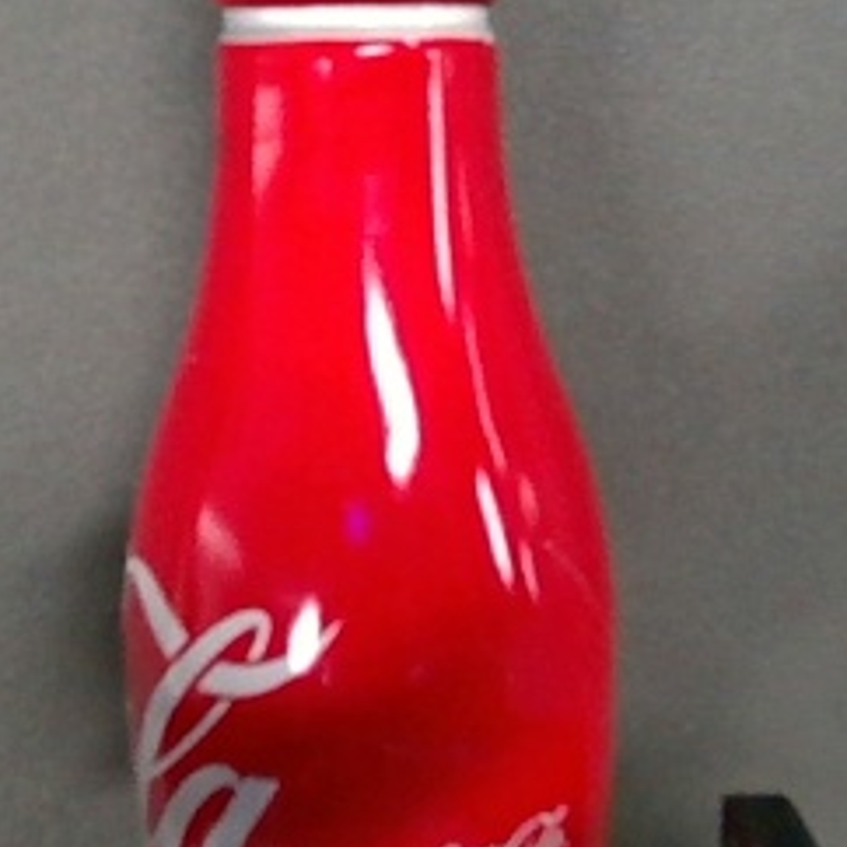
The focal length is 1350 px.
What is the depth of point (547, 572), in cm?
12.9
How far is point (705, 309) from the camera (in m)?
0.16
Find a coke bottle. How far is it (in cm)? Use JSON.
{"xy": [365, 603], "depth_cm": 12.1}
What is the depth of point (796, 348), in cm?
16.5
